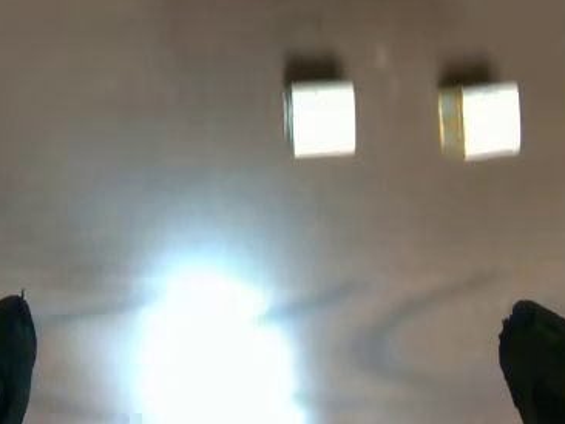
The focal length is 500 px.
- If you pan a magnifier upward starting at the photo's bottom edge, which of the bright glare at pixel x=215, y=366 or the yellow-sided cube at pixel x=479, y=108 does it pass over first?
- the bright glare
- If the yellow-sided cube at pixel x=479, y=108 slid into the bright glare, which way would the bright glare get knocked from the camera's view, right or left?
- left
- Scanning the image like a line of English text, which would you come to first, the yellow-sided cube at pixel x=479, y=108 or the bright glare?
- the bright glare
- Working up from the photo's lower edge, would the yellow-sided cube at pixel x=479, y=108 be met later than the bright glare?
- yes
